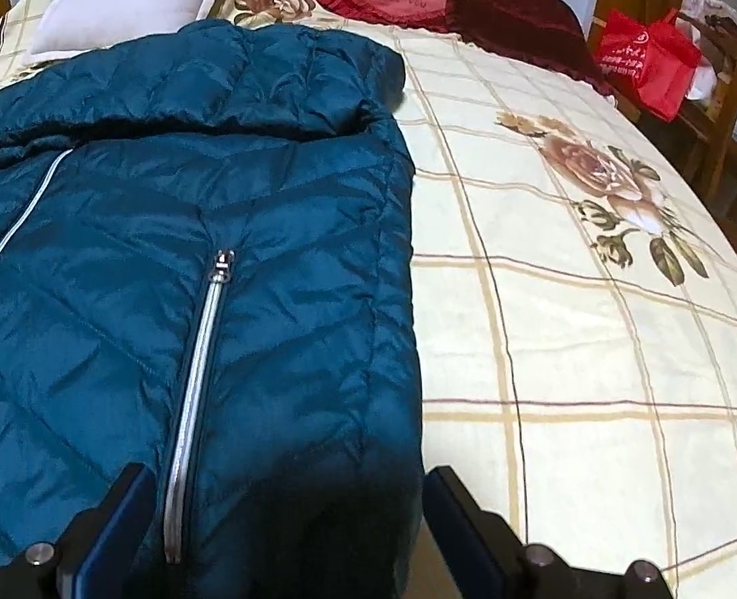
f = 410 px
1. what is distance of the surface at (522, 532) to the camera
0.15 m
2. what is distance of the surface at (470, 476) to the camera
0.16 m
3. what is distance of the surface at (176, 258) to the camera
0.19 m
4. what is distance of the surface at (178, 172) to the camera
0.24 m
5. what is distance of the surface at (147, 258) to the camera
0.19 m
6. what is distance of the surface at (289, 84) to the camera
0.29 m
